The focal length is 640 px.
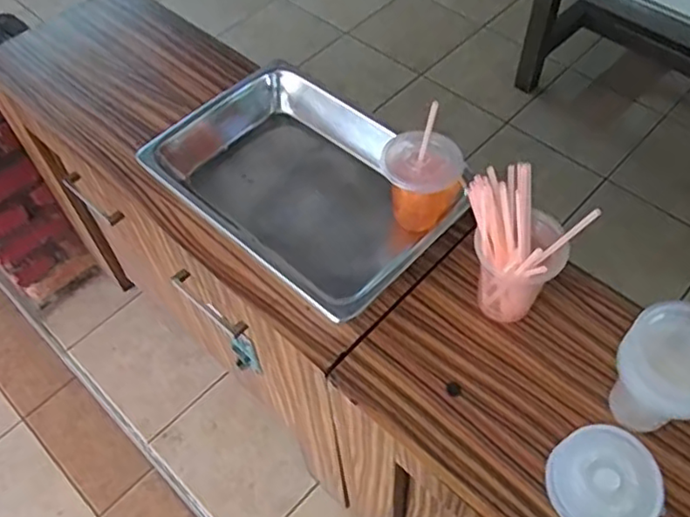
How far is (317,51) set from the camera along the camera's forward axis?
1853 millimetres

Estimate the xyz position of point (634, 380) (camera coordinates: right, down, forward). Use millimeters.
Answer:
(258, 109, 575)

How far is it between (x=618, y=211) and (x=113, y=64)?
1141 mm

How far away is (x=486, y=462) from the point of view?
633 mm

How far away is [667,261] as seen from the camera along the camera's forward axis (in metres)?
1.426

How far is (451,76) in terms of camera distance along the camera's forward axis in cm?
178.7

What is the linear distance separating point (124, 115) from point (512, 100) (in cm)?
110.8

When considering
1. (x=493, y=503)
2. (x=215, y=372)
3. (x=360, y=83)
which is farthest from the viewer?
(x=360, y=83)

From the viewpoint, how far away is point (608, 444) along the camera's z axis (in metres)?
0.589

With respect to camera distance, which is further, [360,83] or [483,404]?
[360,83]

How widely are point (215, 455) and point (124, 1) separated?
838mm

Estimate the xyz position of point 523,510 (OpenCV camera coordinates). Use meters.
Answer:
(0.168, 0.236, 0.607)

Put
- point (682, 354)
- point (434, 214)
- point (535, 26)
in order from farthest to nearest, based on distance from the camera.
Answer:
1. point (535, 26)
2. point (434, 214)
3. point (682, 354)

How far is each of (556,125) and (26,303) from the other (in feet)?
4.536

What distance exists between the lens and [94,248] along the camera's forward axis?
1.372 metres

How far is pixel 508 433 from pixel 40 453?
105.6cm

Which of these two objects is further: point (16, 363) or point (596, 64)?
point (596, 64)

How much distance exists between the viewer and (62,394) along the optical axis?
1.387 m

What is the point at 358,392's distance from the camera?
0.686 meters

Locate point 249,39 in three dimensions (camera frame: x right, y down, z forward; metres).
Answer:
(-0.285, -0.656, 1.904)

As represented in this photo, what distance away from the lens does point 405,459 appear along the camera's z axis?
25.87 inches

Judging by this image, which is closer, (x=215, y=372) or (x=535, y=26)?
(x=215, y=372)

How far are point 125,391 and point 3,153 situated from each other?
51.2cm
